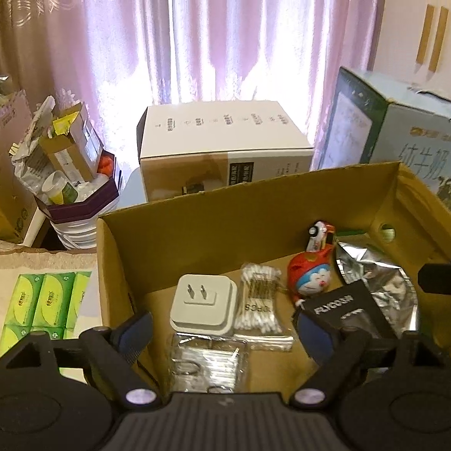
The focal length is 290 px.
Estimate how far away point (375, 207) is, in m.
0.34
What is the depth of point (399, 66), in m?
0.74
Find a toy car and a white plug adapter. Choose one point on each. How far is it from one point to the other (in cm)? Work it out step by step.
Toy car: at (321, 233), depth ~ 30.9 cm
White plug adapter: at (203, 304), depth ~ 27.1 cm
Offset in the image plane ~ 14.5 cm
Depth offset = 30.9 - 27.1 = 3.8 cm
Distance = sqrt(offset in the image plane**2 + depth offset**2) = sqrt(14.5**2 + 3.8**2) = 15.0 cm
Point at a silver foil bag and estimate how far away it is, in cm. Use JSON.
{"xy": [376, 277], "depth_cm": 29.6}
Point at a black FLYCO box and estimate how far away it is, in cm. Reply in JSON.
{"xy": [346, 312], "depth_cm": 25.8}
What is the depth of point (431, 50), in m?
0.52
